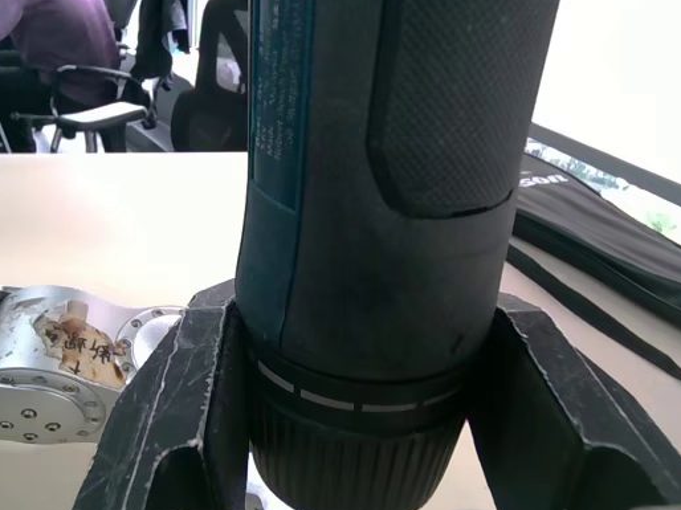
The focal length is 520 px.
(1) How far is pixel (675,178) away from pixel (513,398)? In inches, please. Just the number.
Solution: 32.8
(2) Distance of pixel (342,315) from the lens? In inches, please. Just the number.
Solution: 2.6
(3) What's the distance from my viewpoint to pixel (420,459)? In inches, please. Just the number.
Solution: 3.1
(4) Quick one: depth of pixel (513,398)? In inches, please. Just the number.
Solution: 2.8
(5) With pixel (562,196) as zero, what's the depth of pixel (675,178)? In inches, please. Just the number.
Solution: 4.6
(6) Quick one: depth of pixel (576,382)? In inches, please. Just the number.
Solution: 2.5
(7) Estimate the real-world distance between pixel (342,315) and pixel (326,362). In inches, please. Just the number.
Solution: 0.3
(8) Check whether the distance from the camera to pixel (326,362) is below 4 inches. (Y/N)
Solution: Y
